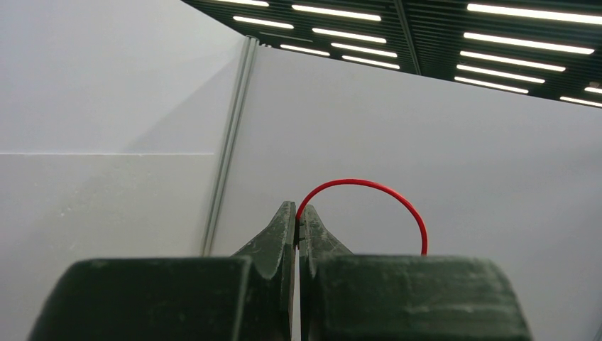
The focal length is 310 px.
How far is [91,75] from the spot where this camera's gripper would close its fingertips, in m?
0.607

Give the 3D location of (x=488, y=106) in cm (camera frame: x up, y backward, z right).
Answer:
(15.5, -71.1, 44.0)

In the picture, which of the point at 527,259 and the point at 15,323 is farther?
the point at 527,259

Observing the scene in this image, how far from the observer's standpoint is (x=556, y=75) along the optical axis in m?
3.846

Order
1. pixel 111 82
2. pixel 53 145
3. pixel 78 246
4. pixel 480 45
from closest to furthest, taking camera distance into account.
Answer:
pixel 53 145 → pixel 111 82 → pixel 78 246 → pixel 480 45

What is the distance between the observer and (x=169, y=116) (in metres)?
0.762

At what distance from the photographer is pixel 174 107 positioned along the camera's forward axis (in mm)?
768

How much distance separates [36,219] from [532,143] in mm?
1024

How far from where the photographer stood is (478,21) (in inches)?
119.36

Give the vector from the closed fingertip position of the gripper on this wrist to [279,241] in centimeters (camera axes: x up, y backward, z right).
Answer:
(-0.3, 5.5, -0.4)

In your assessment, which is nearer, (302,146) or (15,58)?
(15,58)

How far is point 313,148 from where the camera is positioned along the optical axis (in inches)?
35.00

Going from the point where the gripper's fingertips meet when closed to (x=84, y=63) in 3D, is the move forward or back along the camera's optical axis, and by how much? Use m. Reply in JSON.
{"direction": "forward", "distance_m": 0.402}

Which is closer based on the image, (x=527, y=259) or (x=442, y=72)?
(x=527, y=259)

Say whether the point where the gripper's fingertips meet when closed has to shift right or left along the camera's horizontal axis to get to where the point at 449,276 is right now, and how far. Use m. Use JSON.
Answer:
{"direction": "right", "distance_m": 0.019}

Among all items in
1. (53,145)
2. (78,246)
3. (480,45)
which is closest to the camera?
(53,145)

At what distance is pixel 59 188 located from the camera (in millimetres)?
579

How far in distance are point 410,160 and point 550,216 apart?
0.320 m

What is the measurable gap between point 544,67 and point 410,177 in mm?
4182

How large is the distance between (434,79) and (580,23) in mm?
3095

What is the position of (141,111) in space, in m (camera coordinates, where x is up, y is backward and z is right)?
(0.138, -0.688, -0.359)

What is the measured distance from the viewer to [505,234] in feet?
2.305

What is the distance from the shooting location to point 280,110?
36.50 inches

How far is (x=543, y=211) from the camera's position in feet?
2.206

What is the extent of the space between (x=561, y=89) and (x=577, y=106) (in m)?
4.346

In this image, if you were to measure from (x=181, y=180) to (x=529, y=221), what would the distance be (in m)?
0.877

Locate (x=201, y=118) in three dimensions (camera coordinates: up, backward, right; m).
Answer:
(0.153, -0.865, -0.279)
